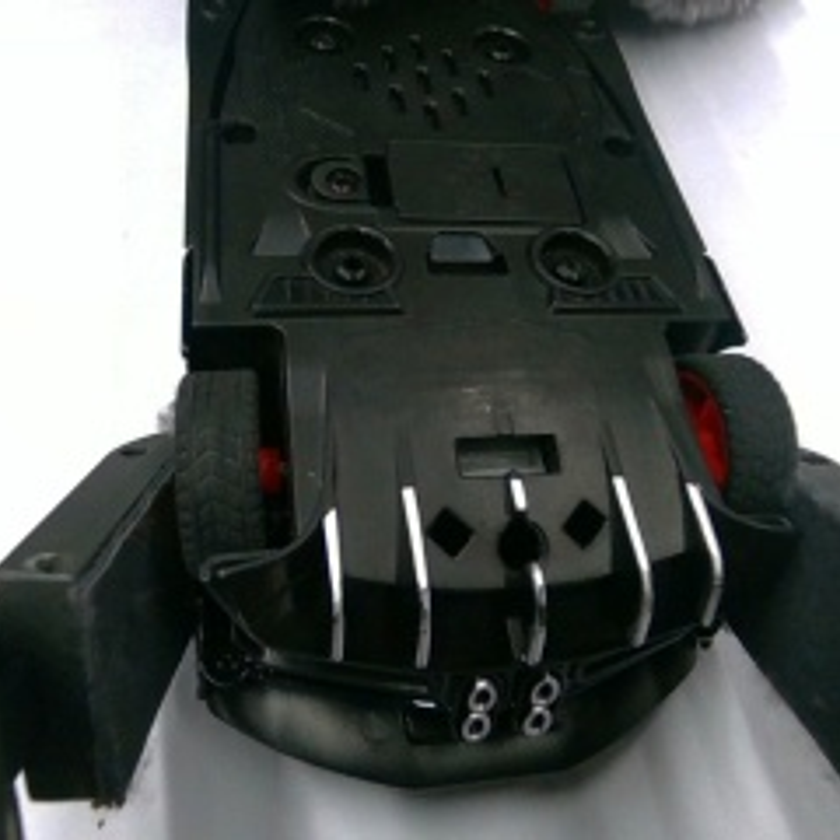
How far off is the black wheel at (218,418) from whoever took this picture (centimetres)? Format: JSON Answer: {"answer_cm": 7.7}
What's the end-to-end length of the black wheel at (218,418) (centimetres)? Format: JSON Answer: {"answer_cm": 1.9}
